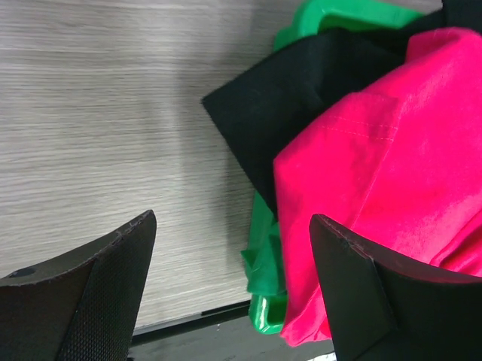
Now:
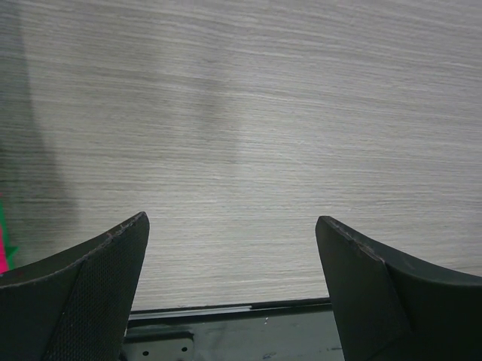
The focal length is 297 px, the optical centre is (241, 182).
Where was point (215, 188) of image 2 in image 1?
[121, 195]
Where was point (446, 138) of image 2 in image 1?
hidden
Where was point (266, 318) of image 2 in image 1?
[218, 325]
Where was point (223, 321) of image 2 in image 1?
[167, 337]
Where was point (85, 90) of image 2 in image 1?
out of view
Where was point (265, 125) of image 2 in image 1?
[174, 108]
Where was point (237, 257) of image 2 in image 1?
[169, 269]
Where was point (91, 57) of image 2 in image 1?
out of view
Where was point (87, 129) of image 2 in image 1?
out of view
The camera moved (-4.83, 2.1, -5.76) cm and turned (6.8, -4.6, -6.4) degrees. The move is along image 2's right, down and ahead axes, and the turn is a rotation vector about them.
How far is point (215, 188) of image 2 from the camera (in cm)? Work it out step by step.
In image 1: (121, 195)
Lens distortion: small
With the camera's turn undone = (121, 195) rotated by (-6.8, 4.6, 6.4) degrees = (144, 218)
Disparity in x = 144 - 215 = -71 px
Pixels from centre = 144 - 241 = -97 px
Depth = (focal length * move right - pixels from centre * move ahead) / disparity = (297 * (-4.83) - (-97) * (-5.76)) / (-71) = (-1434.51 - 558.72) / (-71) = -1993.23 / (-71) = 28.1 cm
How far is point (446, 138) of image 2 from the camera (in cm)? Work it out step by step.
In image 1: hidden, so can't triangulate
Depth: about 33.1 cm
